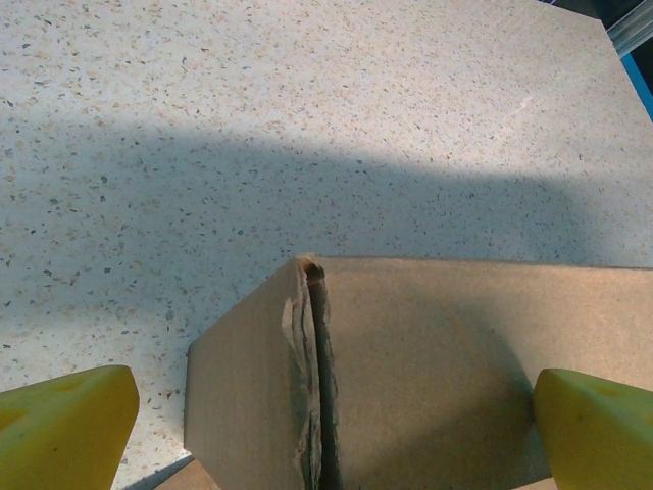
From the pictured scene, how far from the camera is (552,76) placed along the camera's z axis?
0.471 meters

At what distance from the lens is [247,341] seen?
109 millimetres

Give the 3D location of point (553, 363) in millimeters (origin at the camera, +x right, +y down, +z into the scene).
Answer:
(59, 31, 103)

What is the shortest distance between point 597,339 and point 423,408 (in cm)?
6.8

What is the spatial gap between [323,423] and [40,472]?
48 mm

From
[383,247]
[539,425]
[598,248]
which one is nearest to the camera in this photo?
[539,425]

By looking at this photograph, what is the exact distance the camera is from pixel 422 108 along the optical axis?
1.149ft

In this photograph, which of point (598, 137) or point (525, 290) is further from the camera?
point (598, 137)

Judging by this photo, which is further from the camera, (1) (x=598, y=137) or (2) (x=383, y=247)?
(1) (x=598, y=137)

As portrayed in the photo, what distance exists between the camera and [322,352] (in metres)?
0.075

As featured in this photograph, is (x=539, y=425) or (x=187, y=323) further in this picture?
(x=187, y=323)

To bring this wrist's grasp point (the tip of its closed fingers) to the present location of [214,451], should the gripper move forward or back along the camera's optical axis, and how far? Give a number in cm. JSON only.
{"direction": "forward", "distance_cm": 3.9}

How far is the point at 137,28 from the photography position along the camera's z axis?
258 mm

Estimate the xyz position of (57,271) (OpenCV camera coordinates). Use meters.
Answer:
(-0.132, 0.013, 0.193)

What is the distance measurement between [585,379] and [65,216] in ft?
0.747

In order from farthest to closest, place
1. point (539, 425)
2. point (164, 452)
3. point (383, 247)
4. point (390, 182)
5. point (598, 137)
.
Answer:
point (598, 137) → point (390, 182) → point (383, 247) → point (164, 452) → point (539, 425)

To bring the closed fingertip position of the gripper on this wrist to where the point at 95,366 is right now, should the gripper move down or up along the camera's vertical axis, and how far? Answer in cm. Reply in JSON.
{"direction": "down", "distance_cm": 2.4}

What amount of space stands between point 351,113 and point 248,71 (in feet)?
0.273

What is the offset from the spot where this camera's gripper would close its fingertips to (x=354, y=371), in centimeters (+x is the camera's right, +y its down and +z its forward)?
(0.4, -1.0, -1.7)

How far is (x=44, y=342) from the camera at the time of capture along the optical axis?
0.182 metres

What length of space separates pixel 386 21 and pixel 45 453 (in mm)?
405

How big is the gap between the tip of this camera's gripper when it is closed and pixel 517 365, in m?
0.046

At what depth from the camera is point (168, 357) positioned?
0.659 feet

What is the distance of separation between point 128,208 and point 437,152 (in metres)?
0.244

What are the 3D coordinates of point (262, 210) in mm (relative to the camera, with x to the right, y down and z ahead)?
(-40, -21, 251)

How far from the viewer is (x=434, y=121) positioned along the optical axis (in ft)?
1.149

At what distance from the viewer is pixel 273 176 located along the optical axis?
263mm
